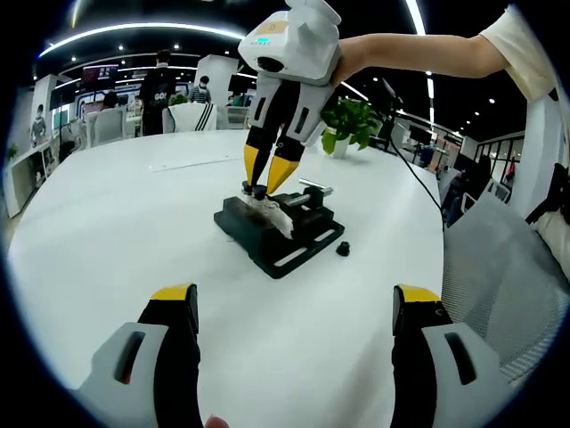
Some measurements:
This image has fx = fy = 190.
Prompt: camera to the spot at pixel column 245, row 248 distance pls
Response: Around 210 millimetres.

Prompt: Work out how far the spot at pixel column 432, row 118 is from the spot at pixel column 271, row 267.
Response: Around 6512 millimetres.

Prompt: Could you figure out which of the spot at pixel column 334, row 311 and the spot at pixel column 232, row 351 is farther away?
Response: The spot at pixel column 334, row 311.

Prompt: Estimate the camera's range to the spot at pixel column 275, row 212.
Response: Around 214 millimetres.

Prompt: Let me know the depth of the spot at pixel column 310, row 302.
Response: Around 167 millimetres.

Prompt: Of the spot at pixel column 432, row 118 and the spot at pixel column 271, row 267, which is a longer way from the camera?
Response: The spot at pixel column 432, row 118.

